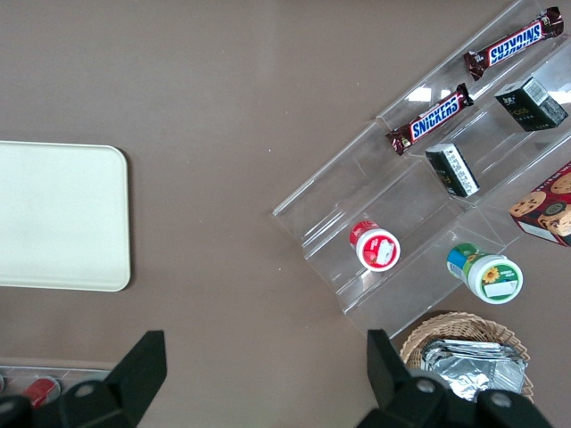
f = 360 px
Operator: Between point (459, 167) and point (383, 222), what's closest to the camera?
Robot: Point (459, 167).
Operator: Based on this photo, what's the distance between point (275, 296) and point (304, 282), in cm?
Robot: 5.8 cm.
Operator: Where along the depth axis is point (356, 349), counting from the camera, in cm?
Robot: 64.3 cm.
